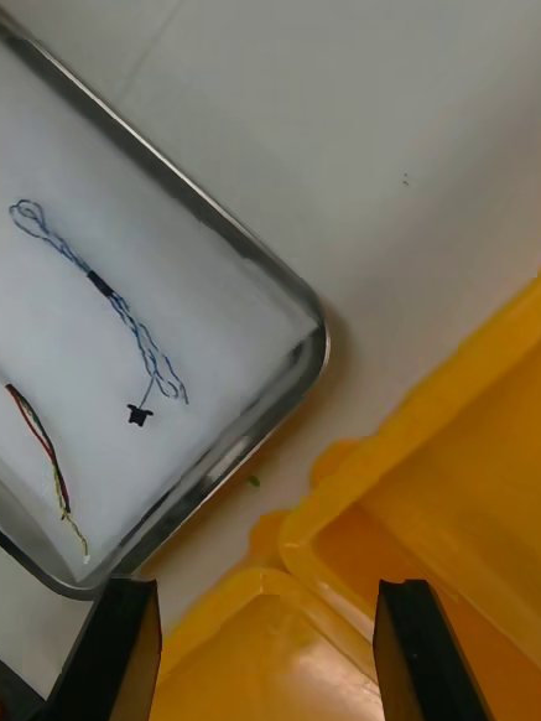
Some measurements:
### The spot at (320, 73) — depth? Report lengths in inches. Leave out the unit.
9.1

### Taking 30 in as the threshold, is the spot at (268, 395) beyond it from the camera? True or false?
false

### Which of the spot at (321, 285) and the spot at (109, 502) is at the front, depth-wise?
spot at (321, 285)

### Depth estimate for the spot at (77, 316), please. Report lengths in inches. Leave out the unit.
11.4

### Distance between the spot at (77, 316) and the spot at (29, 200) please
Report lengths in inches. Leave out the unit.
2.8

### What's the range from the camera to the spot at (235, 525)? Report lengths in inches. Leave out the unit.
12.0

